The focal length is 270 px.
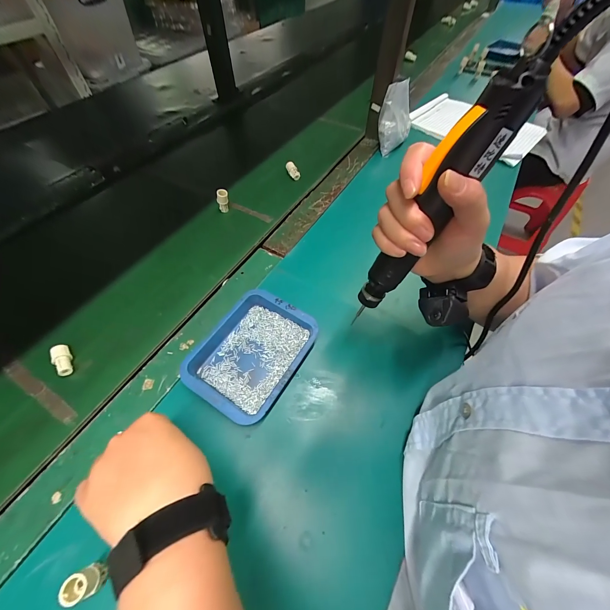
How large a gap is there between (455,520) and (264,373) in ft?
0.767

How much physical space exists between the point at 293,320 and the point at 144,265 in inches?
9.69

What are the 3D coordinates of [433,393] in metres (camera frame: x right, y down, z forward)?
(0.142, 0.098, 0.303)

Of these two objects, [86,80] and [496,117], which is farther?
[86,80]

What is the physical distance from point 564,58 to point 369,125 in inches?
36.98

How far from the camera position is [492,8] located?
1.330 meters

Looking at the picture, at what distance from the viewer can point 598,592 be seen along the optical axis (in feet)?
0.368

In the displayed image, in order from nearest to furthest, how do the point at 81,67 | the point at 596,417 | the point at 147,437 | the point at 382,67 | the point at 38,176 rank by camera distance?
the point at 596,417, the point at 147,437, the point at 382,67, the point at 38,176, the point at 81,67

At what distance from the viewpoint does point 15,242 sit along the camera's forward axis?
54.5cm

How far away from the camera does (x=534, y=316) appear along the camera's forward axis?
8.93 inches

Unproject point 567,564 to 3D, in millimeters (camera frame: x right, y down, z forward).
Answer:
(118, 117, 124)

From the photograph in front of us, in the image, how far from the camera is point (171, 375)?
34.8cm

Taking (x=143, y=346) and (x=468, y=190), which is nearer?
(x=468, y=190)

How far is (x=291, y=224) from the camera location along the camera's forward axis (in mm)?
503

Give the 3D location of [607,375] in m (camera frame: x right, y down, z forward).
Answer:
(0.183, 0.043, 0.166)

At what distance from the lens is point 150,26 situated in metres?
1.936

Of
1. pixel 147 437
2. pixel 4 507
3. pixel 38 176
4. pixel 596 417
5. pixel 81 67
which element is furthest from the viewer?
pixel 81 67

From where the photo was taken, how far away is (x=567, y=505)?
13.5 cm

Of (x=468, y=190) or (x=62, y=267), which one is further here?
(x=62, y=267)

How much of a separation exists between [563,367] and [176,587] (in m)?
0.271

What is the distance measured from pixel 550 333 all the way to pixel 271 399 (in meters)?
0.263

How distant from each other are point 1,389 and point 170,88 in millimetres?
841

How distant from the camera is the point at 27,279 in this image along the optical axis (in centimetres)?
58.6
